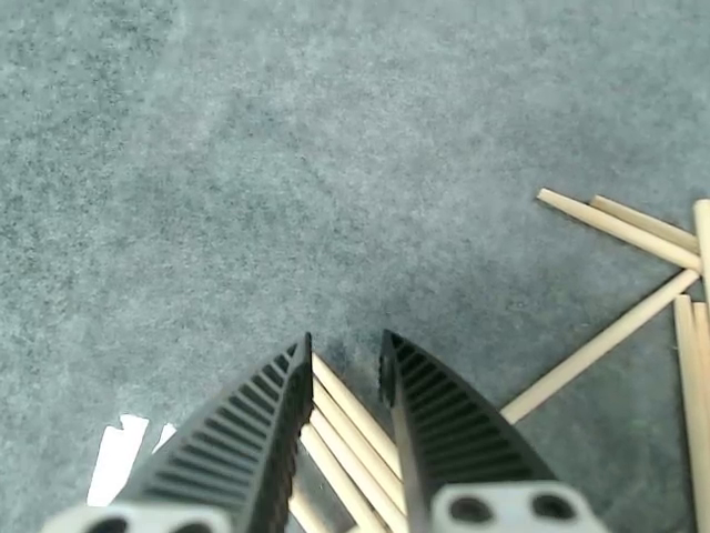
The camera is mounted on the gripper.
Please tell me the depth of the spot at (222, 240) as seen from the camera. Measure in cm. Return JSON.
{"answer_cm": 16.9}

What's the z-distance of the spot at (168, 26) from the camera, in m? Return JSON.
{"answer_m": 0.174}

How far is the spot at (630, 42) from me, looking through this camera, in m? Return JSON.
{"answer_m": 0.171}

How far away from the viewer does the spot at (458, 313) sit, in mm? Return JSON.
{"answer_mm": 165}

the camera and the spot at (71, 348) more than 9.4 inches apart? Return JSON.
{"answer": false}

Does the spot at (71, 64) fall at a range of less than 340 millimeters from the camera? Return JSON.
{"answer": true}

